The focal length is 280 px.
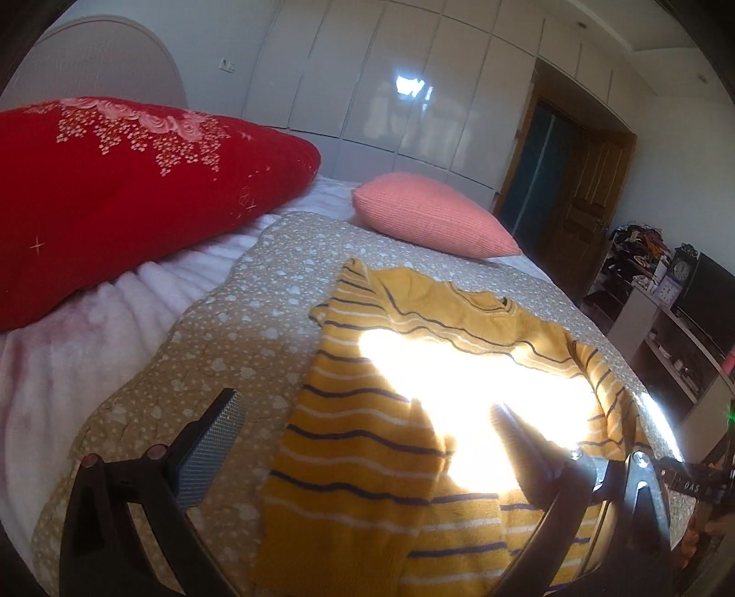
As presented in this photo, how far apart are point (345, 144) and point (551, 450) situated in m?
2.213

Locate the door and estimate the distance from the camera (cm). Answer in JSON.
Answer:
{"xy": [584, 193], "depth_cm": 215.9}

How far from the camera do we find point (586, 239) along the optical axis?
2085 millimetres

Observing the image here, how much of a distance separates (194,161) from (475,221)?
562 millimetres

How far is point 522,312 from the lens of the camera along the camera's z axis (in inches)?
17.51

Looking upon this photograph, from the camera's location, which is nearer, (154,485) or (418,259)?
(154,485)

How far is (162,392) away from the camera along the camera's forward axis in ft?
0.552

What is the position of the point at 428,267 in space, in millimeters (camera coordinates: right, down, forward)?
(123, -76, 531)

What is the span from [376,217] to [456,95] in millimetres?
1855

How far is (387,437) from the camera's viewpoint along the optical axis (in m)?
0.179

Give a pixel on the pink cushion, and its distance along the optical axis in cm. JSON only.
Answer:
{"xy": [432, 215], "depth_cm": 57.8}

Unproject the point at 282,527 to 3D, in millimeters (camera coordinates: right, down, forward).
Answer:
(-45, 121, 114)

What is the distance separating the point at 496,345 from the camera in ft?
1.140

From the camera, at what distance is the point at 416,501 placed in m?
0.143

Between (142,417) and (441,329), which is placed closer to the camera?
(142,417)

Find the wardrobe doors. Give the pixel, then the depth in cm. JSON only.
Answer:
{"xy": [391, 69], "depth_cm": 152.2}

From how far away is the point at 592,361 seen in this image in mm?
321

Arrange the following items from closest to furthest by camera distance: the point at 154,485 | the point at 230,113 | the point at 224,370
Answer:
the point at 154,485 < the point at 224,370 < the point at 230,113

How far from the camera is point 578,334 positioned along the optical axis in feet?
1.617
